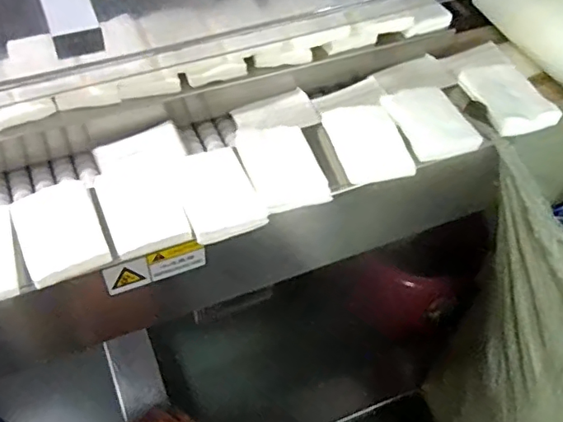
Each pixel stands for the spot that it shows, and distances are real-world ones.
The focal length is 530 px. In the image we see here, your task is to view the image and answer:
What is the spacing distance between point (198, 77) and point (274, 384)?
96.2cm

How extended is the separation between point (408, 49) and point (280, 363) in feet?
2.933

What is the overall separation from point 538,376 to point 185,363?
78.9 centimetres

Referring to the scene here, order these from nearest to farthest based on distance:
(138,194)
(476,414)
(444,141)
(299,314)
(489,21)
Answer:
1. (138,194)
2. (444,141)
3. (489,21)
4. (476,414)
5. (299,314)

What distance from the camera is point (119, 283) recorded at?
1.685 ft

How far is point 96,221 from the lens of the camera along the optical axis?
510 mm

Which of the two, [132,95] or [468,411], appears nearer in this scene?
[132,95]

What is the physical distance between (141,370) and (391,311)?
2.130 feet

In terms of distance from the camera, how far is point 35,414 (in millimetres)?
1232

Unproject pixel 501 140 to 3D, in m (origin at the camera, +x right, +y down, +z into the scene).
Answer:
(0.242, -0.078, 0.631)

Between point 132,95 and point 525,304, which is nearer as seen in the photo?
point 132,95

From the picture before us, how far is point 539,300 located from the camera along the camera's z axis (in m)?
0.732

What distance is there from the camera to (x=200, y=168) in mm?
567

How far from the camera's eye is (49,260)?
45.9 centimetres

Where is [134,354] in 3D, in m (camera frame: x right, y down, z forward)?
(-0.352, 0.343, 1.229)

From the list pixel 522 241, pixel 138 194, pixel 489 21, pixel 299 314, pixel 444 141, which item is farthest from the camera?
pixel 299 314

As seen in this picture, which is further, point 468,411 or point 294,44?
point 468,411

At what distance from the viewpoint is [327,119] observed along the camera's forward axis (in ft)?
2.030

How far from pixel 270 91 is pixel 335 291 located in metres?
0.813

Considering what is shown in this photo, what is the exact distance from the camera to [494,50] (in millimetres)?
796

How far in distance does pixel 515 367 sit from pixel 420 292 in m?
0.510

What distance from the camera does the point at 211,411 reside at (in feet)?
4.350

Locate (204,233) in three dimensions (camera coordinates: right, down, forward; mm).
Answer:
(-75, 22, 501)
